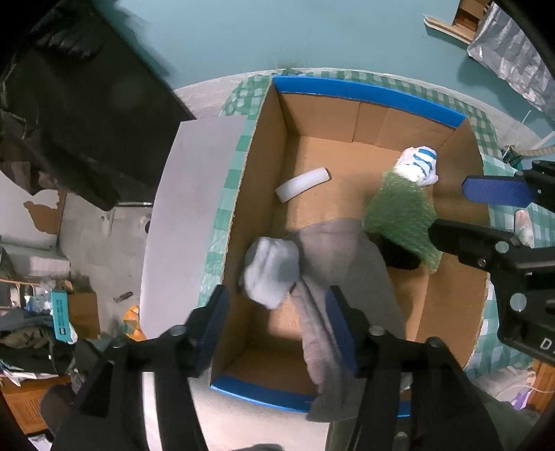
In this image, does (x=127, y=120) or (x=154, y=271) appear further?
(x=127, y=120)

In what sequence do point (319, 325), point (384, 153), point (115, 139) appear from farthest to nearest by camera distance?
point (115, 139)
point (384, 153)
point (319, 325)

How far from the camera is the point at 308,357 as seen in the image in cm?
14.7

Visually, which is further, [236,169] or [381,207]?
[236,169]

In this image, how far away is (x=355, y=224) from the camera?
232 mm

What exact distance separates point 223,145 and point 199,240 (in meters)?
0.147

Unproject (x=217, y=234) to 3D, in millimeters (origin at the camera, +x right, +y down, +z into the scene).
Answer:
(-79, 2, 277)

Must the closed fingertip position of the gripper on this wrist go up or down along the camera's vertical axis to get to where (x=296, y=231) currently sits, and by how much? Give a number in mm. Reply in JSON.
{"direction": "up", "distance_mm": 37}

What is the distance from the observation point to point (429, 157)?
19.4 centimetres

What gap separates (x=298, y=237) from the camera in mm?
231

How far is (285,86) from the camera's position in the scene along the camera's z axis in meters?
0.187

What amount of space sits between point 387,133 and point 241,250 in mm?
224

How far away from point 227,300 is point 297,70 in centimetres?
84.5

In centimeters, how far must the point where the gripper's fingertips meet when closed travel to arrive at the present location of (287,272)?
6.2

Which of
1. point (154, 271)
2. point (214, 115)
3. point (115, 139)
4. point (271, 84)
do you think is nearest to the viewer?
point (271, 84)

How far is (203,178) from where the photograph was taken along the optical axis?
0.968ft

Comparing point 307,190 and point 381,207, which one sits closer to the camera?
point 381,207

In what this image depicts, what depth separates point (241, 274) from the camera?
0.614ft

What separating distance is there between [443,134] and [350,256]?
0.193 meters

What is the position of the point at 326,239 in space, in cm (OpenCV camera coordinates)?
(5.1, 0.6, 21.1)

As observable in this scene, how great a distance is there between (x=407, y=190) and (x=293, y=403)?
9.01 inches

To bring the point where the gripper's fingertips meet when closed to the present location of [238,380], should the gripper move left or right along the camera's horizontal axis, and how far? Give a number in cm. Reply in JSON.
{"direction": "left", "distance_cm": 3.4}

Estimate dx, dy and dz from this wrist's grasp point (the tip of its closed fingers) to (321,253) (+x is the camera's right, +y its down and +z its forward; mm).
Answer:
(43, -15, 71)

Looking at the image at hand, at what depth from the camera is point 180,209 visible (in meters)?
0.292

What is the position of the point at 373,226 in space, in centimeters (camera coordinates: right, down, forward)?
(10.3, -0.7, 21.1)

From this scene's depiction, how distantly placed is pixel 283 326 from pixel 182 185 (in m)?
0.248

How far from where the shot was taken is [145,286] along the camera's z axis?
28.2 cm
